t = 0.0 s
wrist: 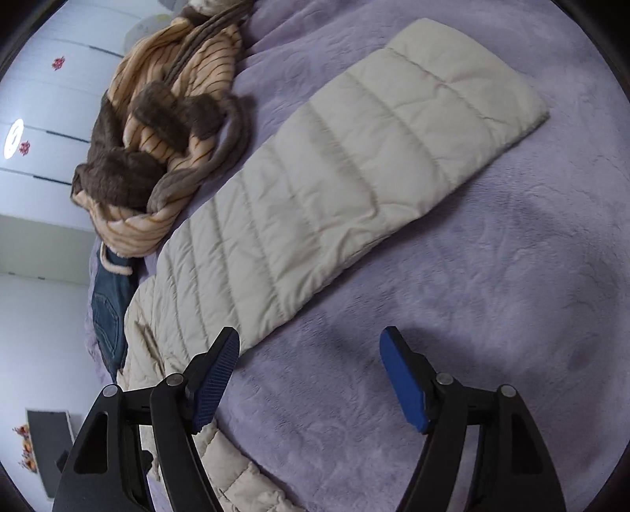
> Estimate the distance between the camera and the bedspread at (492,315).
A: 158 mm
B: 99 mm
B
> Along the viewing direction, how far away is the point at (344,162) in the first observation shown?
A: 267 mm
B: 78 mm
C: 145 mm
C
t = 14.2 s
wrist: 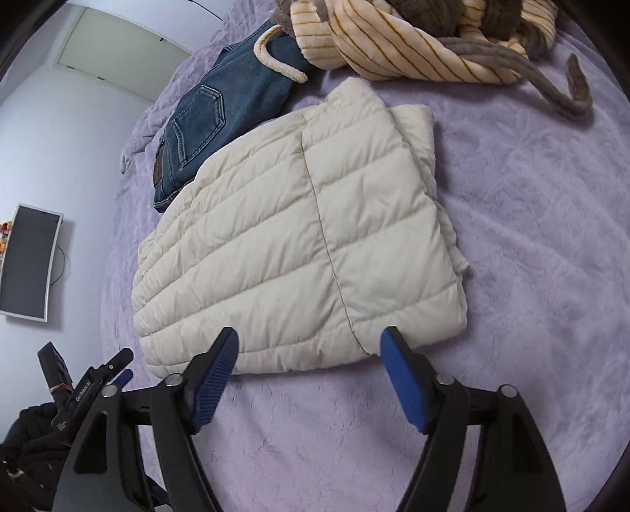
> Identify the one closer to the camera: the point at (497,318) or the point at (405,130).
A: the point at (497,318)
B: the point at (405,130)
A
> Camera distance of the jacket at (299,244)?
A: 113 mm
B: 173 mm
B
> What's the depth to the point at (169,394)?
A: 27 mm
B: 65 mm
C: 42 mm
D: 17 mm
B
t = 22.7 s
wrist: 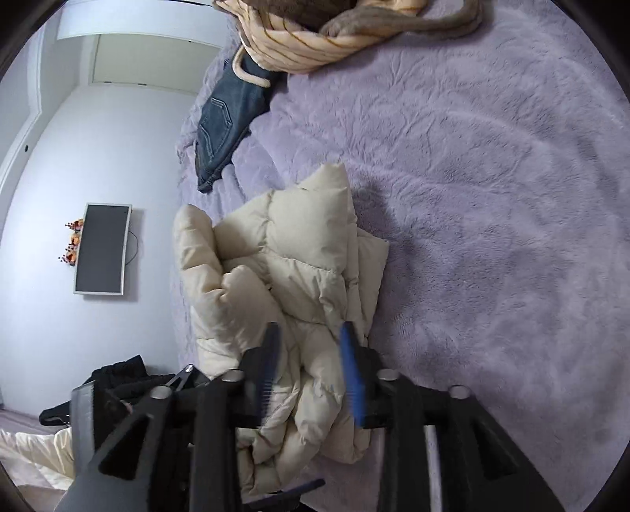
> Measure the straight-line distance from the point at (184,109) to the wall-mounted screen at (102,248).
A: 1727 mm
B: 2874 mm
A
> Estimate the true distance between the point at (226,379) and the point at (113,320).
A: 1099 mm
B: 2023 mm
B
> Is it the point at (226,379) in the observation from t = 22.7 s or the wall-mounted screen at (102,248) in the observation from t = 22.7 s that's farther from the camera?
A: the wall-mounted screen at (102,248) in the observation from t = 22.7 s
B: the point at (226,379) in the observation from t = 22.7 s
A
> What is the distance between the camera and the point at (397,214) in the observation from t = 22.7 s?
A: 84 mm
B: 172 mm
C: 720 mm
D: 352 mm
B
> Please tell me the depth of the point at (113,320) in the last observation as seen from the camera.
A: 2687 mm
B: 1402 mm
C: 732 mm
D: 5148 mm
B
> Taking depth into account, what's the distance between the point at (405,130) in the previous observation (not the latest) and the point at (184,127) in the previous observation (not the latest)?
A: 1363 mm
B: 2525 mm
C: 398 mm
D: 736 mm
C
